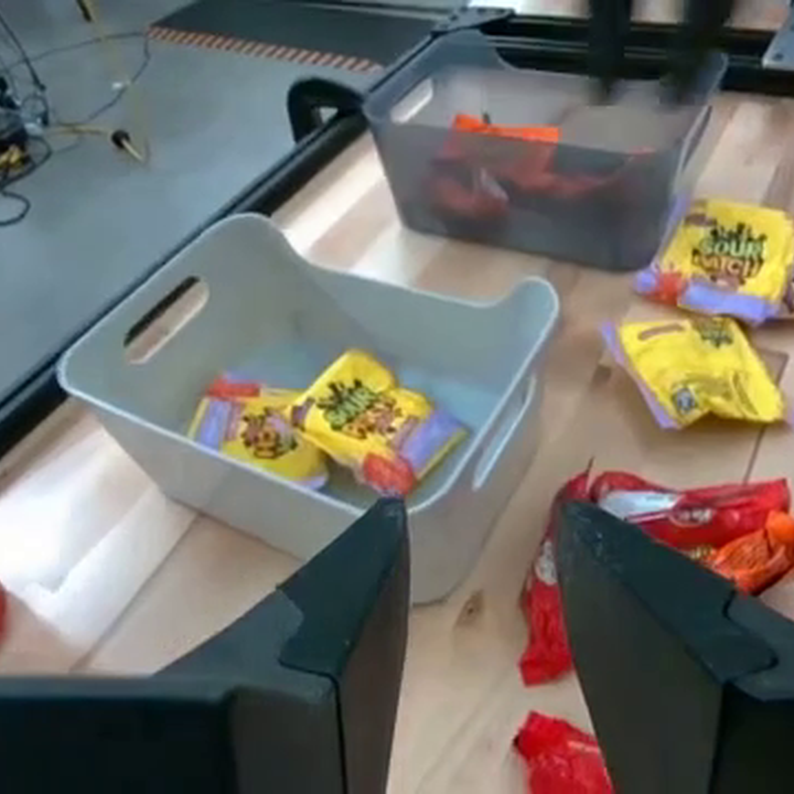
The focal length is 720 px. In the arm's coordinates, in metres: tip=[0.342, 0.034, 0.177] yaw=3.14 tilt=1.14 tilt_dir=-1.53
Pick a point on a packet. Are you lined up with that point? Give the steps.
Packet: at (380, 428)
Going straight down, the gripper lands: below the picture
Error right in the picture ~ -0.044 m
Error up in the picture ~ 0.169 m
Picture right, in the arm's axes = (cos(yaw), sin(yaw)) = (cos(3.14), sin(3.14)) = (-1.000, 0.002)
Picture up, in the arm's axes = (-sin(yaw), cos(yaw)) = (-0.002, -1.000)
Move = error right * picture right + error up * picture up = -0.044 * (-1.000, 0.002) + 0.169 * (-0.002, -1.000) = (0.044, -0.169) m
Target = tip + move = (0.342, 0.034) + (0.044, -0.169) = (0.386, -0.135) m
Length of the move = sqrt(0.044**2 + (-0.169)**2) = 0.175 m
Lined up (within 0.02 m)? 0.175 >= 0.02, so no
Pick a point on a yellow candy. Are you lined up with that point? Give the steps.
Yellow candy: at (693, 365)
Going straight down, the gripper lands: below the picture
Error right in the picture ~ 0.108 m
Error up in the picture ~ 0.194 m
Picture right, in the arm's axes = (cos(yaw), sin(yaw)) = (cos(3.14), sin(3.14)) = (-1.000, 0.002)
Picture up, in the arm's axes = (-sin(yaw), cos(yaw)) = (-0.002, -1.000)
Move = error right * picture right + error up * picture up = 0.108 * (-1.000, 0.002) + 0.194 * (-0.002, -1.000) = (-0.108, -0.194) m
Target = tip + move = (0.342, 0.034) + (-0.108, -0.194) = (0.234, -0.160) m
Length of the move = sqrt((-0.108)**2 + (-0.194)**2) = 0.222 m
Lined up (within 0.02 m)? 0.222 >= 0.02, so no
